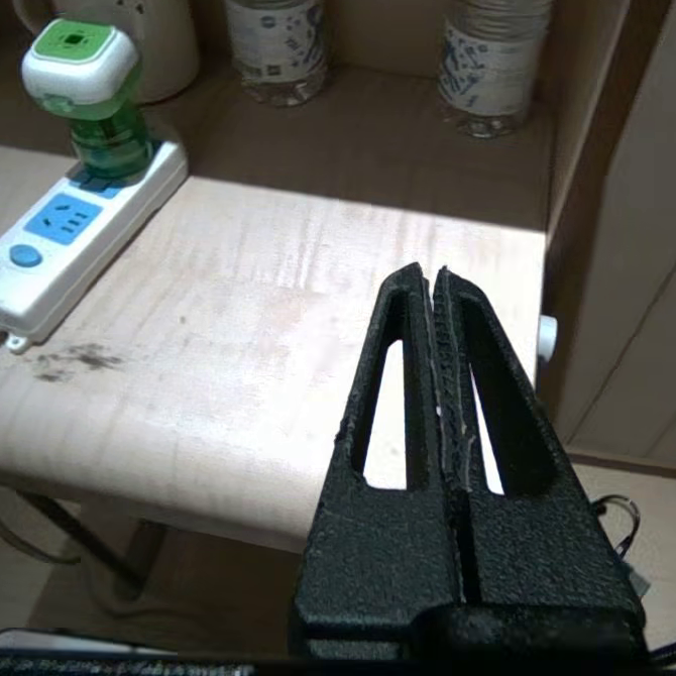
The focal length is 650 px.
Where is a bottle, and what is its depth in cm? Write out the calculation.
Position in the image: (274, 69)
Endpoints: (229, 29), (323, 23)
Size in the image = √((323 − 229)² + (29 − 23)²) = 94 px
True size ≈ 6.4 cm
Distance = focal length × true size / size in the image = 650 × 6.4 / 94 = 44.3 cm
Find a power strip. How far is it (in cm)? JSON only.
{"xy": [23, 284], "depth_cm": 36.2}
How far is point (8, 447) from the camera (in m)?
0.35
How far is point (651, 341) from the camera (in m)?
0.74
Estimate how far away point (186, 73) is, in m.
0.49
